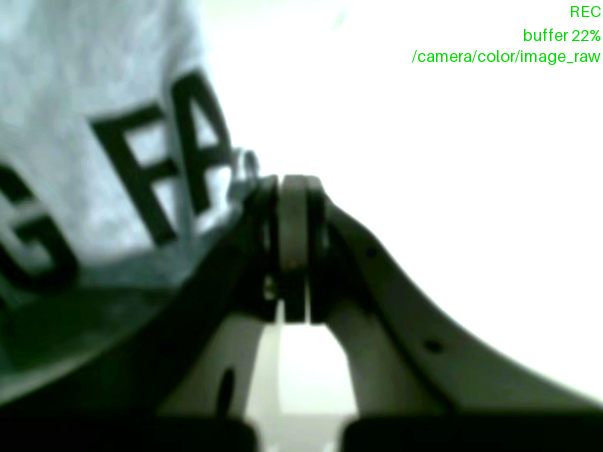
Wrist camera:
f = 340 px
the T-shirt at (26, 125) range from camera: 12.4 cm.
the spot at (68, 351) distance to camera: 13.1 cm.
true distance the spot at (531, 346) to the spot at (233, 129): 14.9 cm.
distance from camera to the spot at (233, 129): 12.8 cm.
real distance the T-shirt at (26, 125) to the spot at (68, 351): 8.5 cm.
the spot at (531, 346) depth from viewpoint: 14.1 cm.
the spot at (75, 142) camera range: 12.6 cm.
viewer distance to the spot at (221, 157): 12.6 cm.
